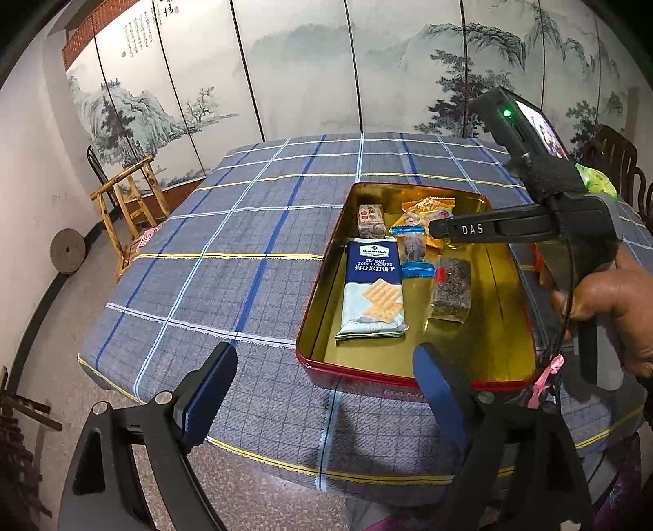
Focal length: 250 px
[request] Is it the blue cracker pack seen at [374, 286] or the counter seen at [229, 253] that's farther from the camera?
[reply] counter
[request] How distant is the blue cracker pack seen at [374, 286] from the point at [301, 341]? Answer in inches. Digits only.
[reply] 3.7
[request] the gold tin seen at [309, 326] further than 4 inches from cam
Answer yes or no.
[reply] yes
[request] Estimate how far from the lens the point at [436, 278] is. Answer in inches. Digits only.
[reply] 8.5
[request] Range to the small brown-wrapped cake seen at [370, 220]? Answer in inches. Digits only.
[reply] 11.2
